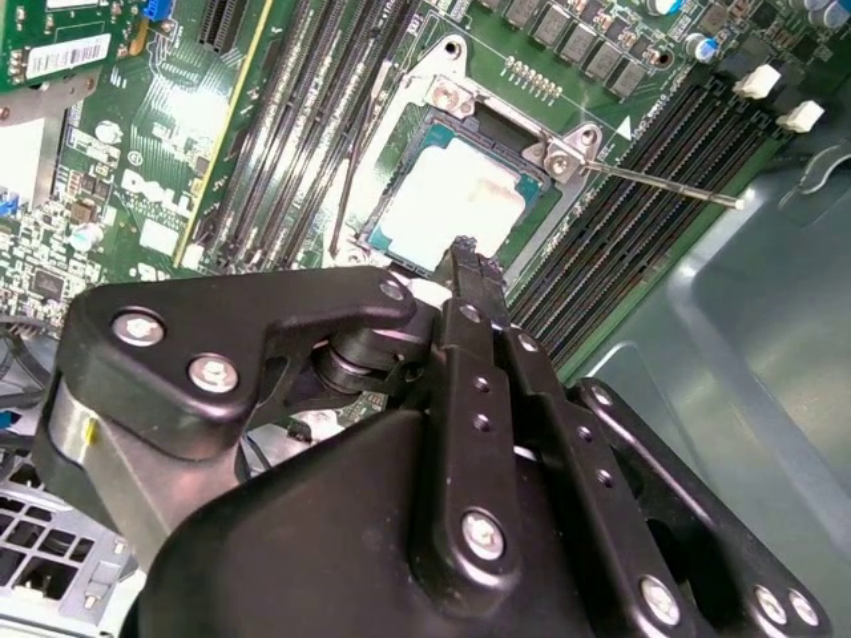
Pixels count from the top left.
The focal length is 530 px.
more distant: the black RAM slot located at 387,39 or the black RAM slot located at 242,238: black RAM slot located at 242,238
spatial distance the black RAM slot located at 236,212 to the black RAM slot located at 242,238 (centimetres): 1.1
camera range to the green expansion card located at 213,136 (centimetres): 18.7
